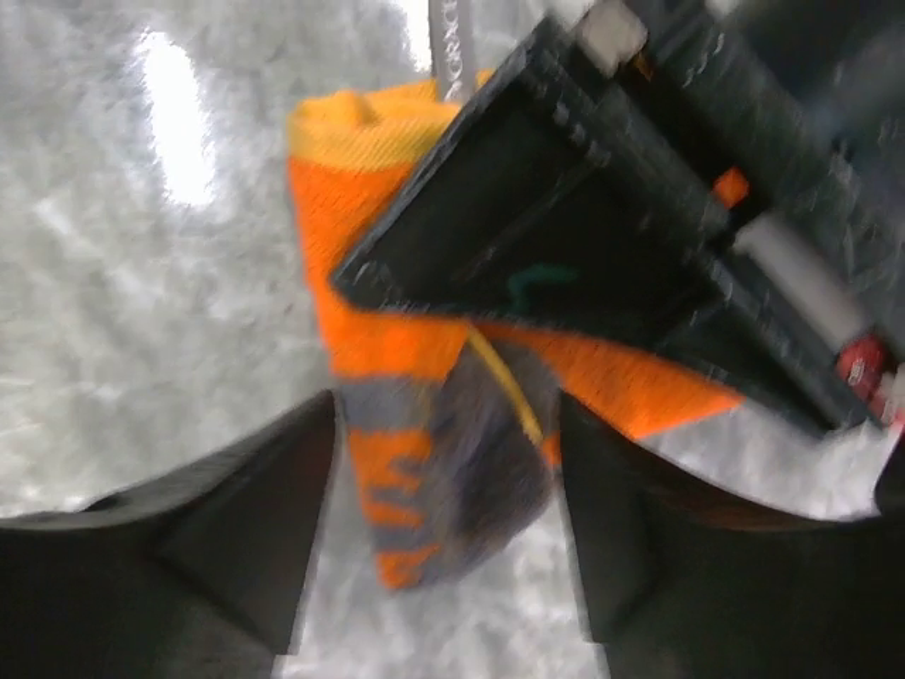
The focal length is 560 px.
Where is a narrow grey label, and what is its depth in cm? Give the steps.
Position in the image: (463, 84)
Edges: (431, 52), (472, 48)
Size in the image = sqrt((472 - 431)**2 + (52 - 48)**2) = 41 px
True size ~ 1.3 cm
Distance from the camera = focal length * true size / size in the image = 560 * 1.3 / 41 = 17.8 cm
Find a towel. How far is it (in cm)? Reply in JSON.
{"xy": [447, 399], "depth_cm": 15.6}
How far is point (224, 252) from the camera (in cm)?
16.5
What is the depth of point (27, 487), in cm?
16.6
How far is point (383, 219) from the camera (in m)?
0.132
